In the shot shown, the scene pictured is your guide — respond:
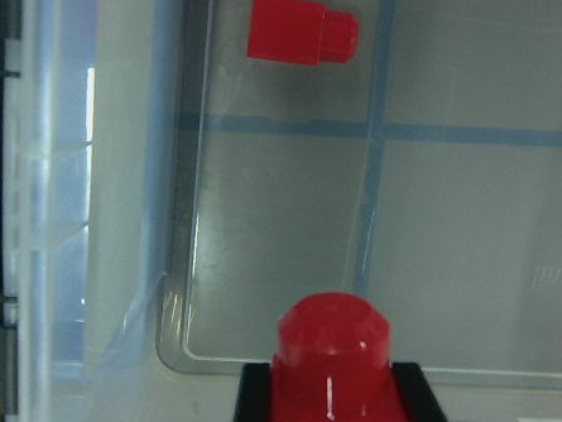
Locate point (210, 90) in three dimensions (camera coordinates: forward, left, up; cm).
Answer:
(32.8, 4.0, 6.8)

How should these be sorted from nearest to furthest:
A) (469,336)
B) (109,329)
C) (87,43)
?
(87,43)
(109,329)
(469,336)

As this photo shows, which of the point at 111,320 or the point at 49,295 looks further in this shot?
the point at 111,320

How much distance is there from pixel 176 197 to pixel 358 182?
0.108 m

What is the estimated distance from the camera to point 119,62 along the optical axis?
0.724 feet

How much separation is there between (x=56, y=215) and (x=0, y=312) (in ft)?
0.124

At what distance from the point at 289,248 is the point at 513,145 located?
14.9 centimetres

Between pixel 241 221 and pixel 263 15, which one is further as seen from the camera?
pixel 241 221

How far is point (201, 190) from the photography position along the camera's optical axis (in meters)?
0.345

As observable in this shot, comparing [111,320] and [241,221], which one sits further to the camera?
[241,221]

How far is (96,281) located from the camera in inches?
9.13

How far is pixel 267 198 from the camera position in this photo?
0.350 metres

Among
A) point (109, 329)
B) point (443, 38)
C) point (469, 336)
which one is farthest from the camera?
point (469, 336)

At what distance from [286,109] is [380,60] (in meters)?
0.061

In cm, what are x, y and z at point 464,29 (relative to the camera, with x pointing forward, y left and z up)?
(32.9, -10.4, 10.3)

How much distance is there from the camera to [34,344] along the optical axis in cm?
18.8

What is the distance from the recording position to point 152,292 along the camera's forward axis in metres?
0.339

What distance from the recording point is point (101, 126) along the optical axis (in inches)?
8.36

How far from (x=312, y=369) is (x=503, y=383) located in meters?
0.320

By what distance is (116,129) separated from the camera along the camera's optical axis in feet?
0.752

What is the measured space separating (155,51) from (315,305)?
0.176m

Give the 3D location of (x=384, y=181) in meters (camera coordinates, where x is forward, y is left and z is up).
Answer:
(0.353, -0.062, 0.018)

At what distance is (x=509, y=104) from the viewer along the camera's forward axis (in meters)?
0.344
